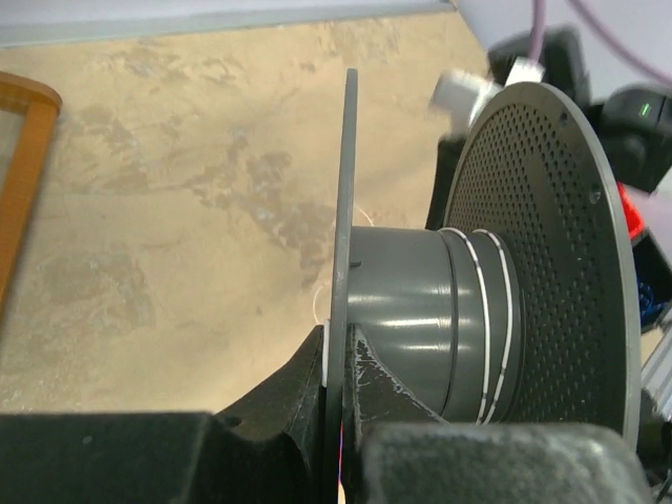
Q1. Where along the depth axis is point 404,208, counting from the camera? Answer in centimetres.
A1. Approximately 59.4 centimetres.

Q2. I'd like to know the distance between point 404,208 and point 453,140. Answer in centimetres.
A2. Approximately 24.7 centimetres.

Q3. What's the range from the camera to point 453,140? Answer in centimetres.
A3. Approximately 34.8 centimetres.

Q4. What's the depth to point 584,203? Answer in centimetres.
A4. Approximately 12.0 centimetres.

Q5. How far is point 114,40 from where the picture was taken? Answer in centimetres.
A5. Approximately 49.8 centimetres.

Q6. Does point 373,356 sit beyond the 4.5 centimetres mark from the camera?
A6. Yes.

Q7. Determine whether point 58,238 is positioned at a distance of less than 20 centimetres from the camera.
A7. No.

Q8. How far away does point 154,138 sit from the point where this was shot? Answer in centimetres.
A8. Approximately 47.7 centimetres.

